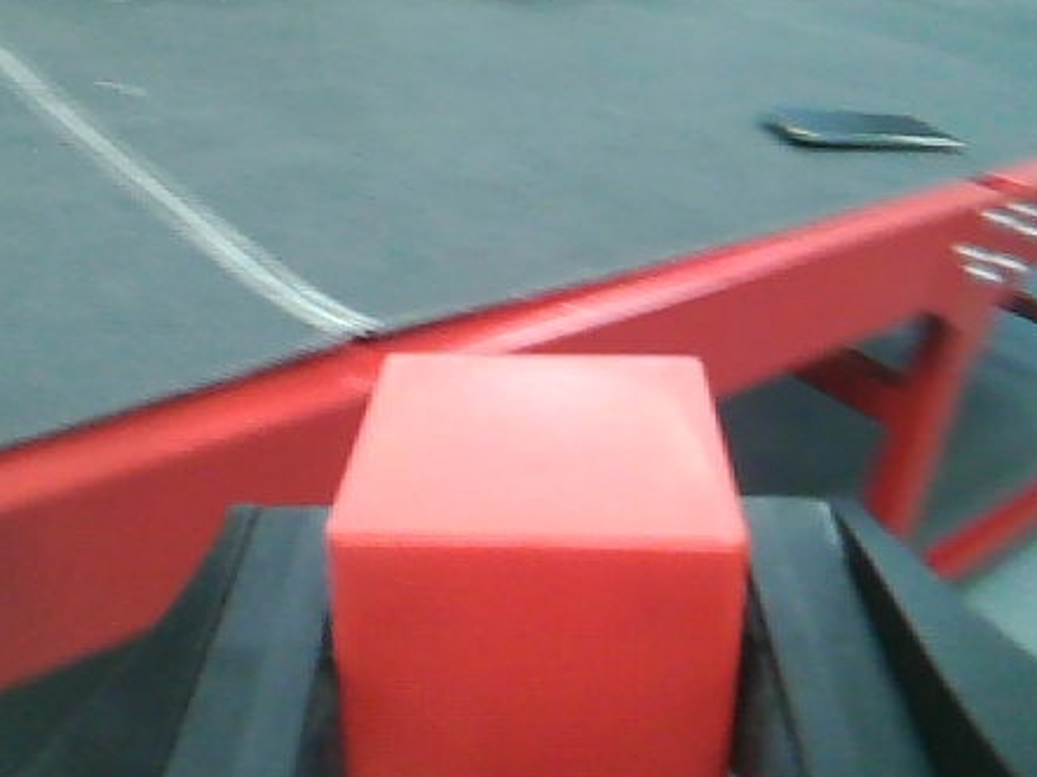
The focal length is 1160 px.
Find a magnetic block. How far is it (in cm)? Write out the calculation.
Location: (538, 538)
Endpoints: (334, 605), (742, 605)
Size in the image = 742 - 334 = 408 px
True size ≈ 3.4 cm
Distance = focal length * true size / size in the image = 1160 * 3.4 / 408 = 9.7 cm
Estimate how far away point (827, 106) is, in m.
1.113
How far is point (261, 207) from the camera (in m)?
0.778
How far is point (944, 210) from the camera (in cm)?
90.2
